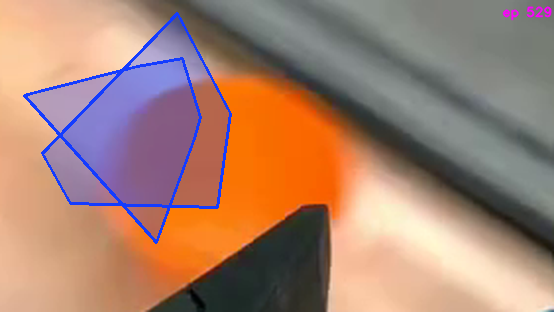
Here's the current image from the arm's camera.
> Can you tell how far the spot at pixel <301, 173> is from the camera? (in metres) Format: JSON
{"value_m": 0.374}
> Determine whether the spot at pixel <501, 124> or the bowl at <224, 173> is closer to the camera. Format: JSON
{"value": "bowl at <224, 173>"}
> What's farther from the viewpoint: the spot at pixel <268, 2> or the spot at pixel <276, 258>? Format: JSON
{"value": "spot at pixel <268, 2>"}
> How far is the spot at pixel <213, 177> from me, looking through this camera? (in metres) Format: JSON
{"value_m": 0.381}
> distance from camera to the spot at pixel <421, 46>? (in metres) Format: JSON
{"value_m": 1.957}
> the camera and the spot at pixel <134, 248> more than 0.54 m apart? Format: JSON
{"value": false}
